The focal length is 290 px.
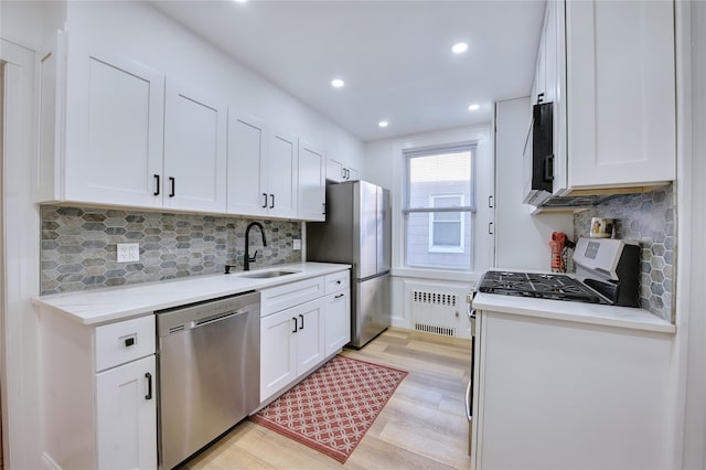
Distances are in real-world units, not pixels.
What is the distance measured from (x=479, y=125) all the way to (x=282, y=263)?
282cm

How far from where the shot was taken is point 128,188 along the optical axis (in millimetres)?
1533

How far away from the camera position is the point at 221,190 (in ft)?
6.61

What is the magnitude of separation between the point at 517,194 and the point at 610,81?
6.13 ft

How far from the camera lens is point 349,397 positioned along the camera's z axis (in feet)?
7.22

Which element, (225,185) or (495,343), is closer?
(495,343)

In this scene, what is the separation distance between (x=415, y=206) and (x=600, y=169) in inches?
108

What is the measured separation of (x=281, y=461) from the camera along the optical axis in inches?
62.6

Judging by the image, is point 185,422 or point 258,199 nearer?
point 185,422

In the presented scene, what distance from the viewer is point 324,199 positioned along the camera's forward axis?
319cm

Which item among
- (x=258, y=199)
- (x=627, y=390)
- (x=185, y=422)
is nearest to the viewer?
(x=627, y=390)

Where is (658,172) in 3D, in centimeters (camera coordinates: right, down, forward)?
(116, -24, 109)

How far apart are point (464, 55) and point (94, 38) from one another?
7.70ft

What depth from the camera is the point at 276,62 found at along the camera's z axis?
7.61 feet

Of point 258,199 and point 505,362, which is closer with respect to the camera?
point 505,362

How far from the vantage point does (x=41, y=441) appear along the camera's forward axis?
4.88 ft

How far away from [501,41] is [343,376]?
9.51 feet

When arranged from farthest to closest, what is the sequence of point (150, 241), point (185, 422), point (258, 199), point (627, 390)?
point (258, 199), point (150, 241), point (185, 422), point (627, 390)

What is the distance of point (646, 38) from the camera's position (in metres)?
1.10

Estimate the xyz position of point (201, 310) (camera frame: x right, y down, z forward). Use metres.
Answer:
(-0.81, 0.40, 1.53)

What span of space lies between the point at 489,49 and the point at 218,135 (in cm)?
206

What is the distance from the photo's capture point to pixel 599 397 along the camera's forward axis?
3.92ft

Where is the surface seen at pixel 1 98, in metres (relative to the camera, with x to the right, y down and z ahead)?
(-1.73, -0.67, 1.40)
